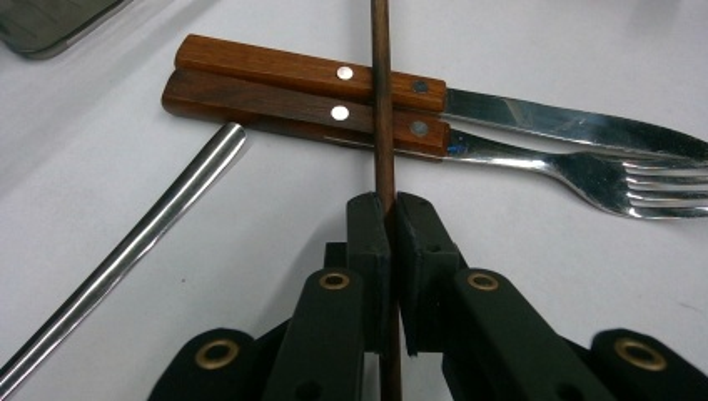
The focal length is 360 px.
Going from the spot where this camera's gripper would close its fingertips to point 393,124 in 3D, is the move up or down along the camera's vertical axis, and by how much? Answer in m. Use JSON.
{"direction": "up", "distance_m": 0.031}

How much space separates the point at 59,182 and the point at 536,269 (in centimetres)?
15.3

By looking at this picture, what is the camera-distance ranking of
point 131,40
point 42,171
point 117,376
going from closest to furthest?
point 117,376 < point 42,171 < point 131,40

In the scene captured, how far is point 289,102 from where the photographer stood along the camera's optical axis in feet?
0.397

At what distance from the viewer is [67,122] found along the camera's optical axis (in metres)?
0.125

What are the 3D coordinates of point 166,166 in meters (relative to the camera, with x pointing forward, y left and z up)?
(0.119, 0.062, 0.011)

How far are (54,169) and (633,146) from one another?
19.4 centimetres

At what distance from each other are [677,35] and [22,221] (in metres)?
0.259

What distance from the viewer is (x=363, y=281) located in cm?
6.6

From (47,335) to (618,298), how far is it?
16.1cm

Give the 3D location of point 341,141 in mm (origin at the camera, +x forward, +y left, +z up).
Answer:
(122, 4, 20)

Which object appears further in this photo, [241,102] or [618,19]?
[618,19]

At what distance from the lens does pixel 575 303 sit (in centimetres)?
10.5

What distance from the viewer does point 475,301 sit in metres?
0.060

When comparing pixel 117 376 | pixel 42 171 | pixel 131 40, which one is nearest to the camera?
pixel 117 376

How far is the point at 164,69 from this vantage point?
0.137 m

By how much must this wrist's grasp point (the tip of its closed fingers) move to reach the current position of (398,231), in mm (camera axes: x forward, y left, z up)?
(-24, -1, -1)

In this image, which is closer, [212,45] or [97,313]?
[97,313]

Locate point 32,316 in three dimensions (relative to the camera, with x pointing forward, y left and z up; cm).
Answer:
(9.8, 8.7, -3.2)

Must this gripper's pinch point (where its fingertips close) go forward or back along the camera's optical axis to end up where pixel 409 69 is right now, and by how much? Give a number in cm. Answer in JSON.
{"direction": "forward", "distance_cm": 3.0}

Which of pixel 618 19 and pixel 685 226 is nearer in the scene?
pixel 685 226

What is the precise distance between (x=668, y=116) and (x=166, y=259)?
18.6cm

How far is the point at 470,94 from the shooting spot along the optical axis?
0.424ft

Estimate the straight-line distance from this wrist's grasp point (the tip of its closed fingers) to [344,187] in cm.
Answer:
1.8

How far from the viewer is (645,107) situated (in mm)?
139

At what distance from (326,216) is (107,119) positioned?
8.6 cm

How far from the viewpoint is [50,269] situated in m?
0.103
